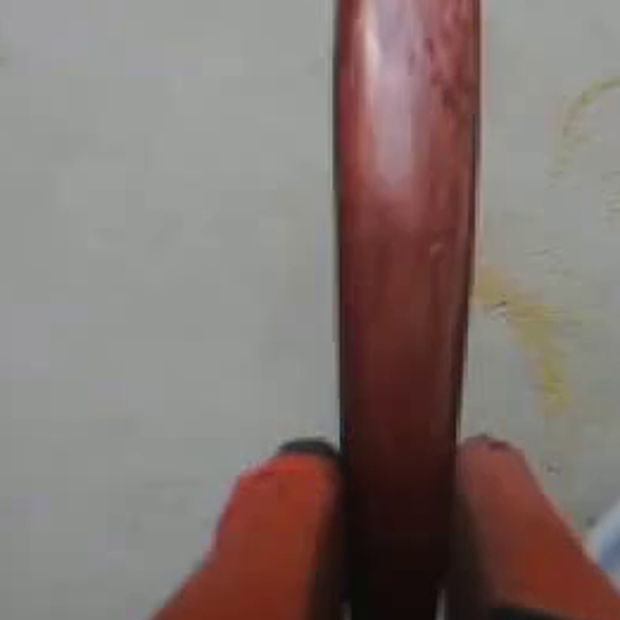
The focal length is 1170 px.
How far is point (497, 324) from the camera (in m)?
0.313
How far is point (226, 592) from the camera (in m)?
0.086
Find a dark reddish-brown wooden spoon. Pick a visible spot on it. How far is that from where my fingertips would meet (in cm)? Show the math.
Where the fingertips would meet: pixel (405, 525), depth ≈ 12.0 cm
Dark reddish-brown wooden spoon: pixel (409, 15), depth ≈ 9.3 cm
Ahead = object depth - fingertip depth = 9.3 - 12.0 = -2.7 cm
Right of the fingertips ≈ 0.0 cm
Down from the fingertips ≈ -4.8 cm
Distance = √(ahead² + right² + down²) = √((-2.7)² + 0.0² + (-4.8)²) = 5.5 cm
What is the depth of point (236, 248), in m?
0.282
